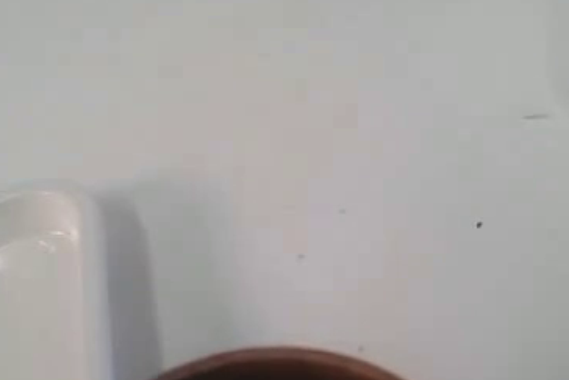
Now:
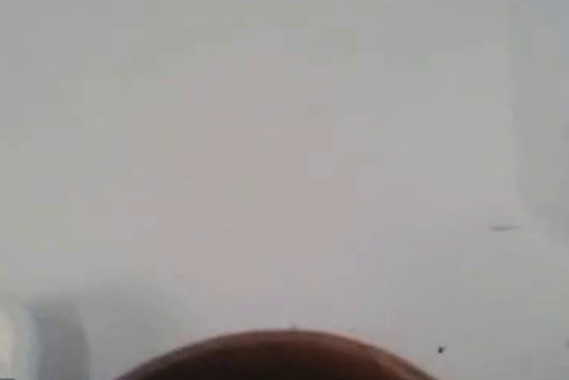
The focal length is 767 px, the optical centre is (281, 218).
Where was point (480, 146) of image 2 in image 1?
[511, 44]
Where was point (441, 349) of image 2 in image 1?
[478, 225]
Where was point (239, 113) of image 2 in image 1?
[278, 26]
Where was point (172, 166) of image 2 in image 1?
[217, 76]
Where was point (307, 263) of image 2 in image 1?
[348, 154]
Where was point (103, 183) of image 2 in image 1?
[153, 94]
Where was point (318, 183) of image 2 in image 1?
[356, 85]
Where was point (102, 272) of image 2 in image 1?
[158, 171]
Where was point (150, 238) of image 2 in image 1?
[201, 139]
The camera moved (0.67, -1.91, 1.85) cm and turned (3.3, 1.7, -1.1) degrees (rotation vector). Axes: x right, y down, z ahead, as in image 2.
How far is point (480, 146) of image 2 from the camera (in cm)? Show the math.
Same point in image 1: (511, 44)
Lens distortion: small
With the camera's turn undone = (511, 44) rotated by (-3.3, -1.7, 1.1) degrees = (487, 95)
Shift in y = 95 - 146 = -51 px
Pixels from centre = 95 - 218 = -123 px
Depth = (focal length * move down - pixels from centre * move ahead) / shift = (767 * (-1.91) - (-123) * 1.85) / (-51) = (-1464.97 - (-227.55)) / (-51) = -1237.42 / (-51) = 24.3 cm
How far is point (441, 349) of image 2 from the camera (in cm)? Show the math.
Same point in image 1: (478, 225)
Lens distortion: small
With the camera's turn undone = (478, 225) rotated by (-3.3, -1.7, 1.1) degrees = (454, 273)
Shift in y = 273 - 349 = -76 px
Pixels from centre = 273 - 218 = 55 px
Depth = (focal length * move down - pixels from centre * move ahead) / shift = (767 * (-1.91) - 55 * 1.85) / (-76) = (-1464.97 - 101.75) / (-76) = -1566.72 / (-76) = 20.6 cm
